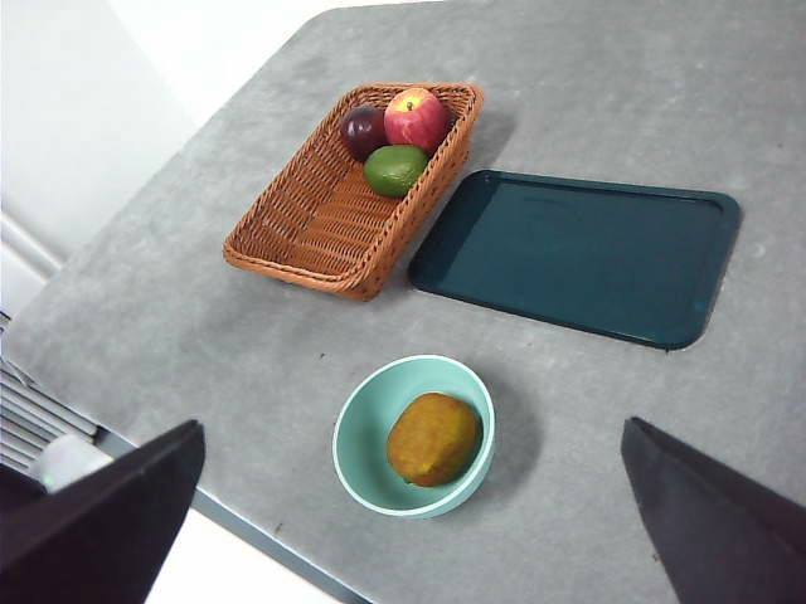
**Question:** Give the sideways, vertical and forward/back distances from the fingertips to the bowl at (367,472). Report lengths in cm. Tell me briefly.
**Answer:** Go 3.4 centimeters to the left, 19.6 centimeters down and 23.8 centimeters forward.

